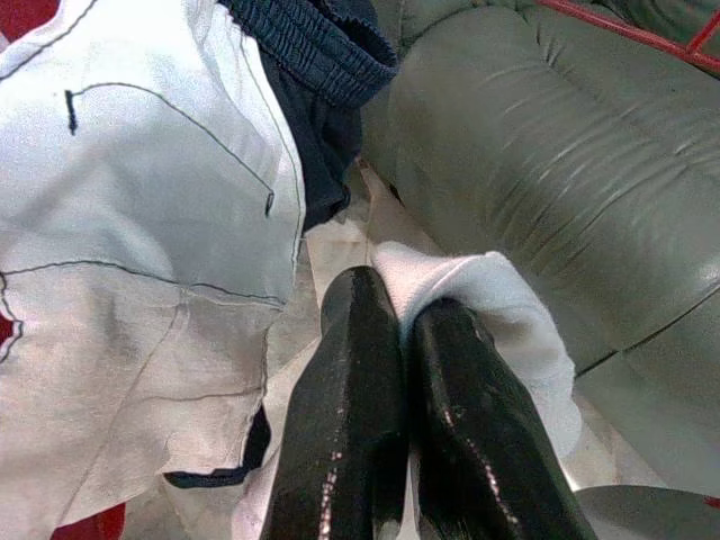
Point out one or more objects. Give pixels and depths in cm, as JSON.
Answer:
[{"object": "white garment", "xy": [473, 305], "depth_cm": 8.7}]

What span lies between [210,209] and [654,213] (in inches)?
22.12

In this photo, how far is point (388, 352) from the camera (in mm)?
69

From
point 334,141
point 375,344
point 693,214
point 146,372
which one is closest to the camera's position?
point 375,344

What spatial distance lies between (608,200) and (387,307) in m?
0.583

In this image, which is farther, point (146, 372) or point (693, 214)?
point (693, 214)

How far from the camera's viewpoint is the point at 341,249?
924mm

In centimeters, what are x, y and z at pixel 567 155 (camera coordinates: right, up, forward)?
(26.6, 15.0, 59.8)

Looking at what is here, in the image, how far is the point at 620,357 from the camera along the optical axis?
653 mm

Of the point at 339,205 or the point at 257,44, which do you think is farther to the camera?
the point at 339,205

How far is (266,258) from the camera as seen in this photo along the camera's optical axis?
208 mm

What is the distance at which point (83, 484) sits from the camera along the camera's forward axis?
147 mm

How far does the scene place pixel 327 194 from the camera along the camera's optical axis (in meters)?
0.255

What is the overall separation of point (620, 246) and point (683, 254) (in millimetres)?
65

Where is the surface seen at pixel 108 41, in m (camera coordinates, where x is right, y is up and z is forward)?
(-0.081, 0.072, 0.144)

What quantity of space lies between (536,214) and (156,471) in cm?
56.2

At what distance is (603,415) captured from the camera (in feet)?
2.577

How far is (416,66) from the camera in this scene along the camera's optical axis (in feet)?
2.273
